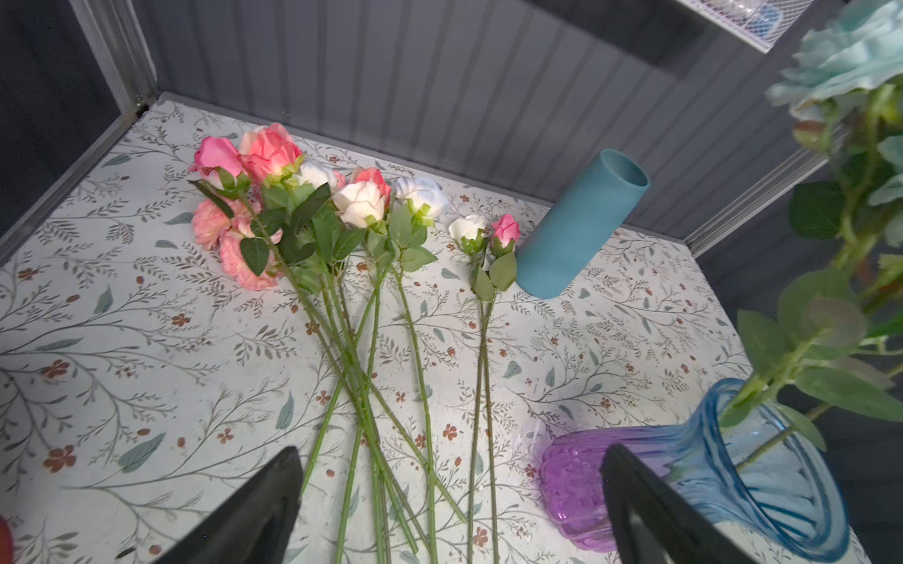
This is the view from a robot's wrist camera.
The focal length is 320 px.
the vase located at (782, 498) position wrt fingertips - Right: 230 millimeters, down: 135 millimeters, forward: 69 millimeters.
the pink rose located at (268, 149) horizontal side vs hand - Left.
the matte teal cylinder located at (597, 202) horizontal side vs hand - Right.
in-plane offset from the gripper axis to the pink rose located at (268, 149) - Left: 207 millimeters, up: 53 millimeters.
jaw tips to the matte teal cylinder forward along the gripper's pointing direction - 328 millimeters.
